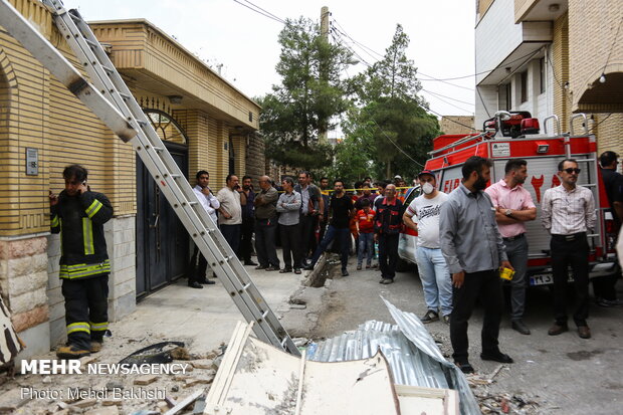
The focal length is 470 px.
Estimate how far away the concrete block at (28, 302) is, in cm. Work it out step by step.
Opposite edges: (10, 304), (47, 297)
Physical size ≈ 35.9 cm
Size in the image = √((47 - 10)² + (304 - 297)²) = 38 px
Depth = focal length · physical size / size in the image = 470 · 35.9 / 38 = 444.0 cm
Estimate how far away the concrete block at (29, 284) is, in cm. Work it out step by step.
Opposite edges: (7, 288), (47, 278)
Physical size ≈ 39.4 cm
Size in the image = √((47 - 7)² + (288 - 278)²) = 41 px
Depth = focal length · physical size / size in the image = 470 · 39.4 / 41 = 451.7 cm
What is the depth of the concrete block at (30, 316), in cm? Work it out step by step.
Opposite edges: (13, 323), (49, 313)
Physical size ≈ 35.4 cm
Size in the image = √((49 - 13)² + (323 - 313)²) = 37 px
Depth = focal length · physical size / size in the image = 470 · 35.4 / 37 = 449.7 cm
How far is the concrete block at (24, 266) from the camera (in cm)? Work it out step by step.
Opposite edges: (7, 269), (47, 262)
Physical size ≈ 38.6 cm
Size in the image = √((47 - 7)² + (269 - 262)²) = 41 px
Depth = focal length · physical size / size in the image = 470 · 38.6 / 41 = 442.5 cm
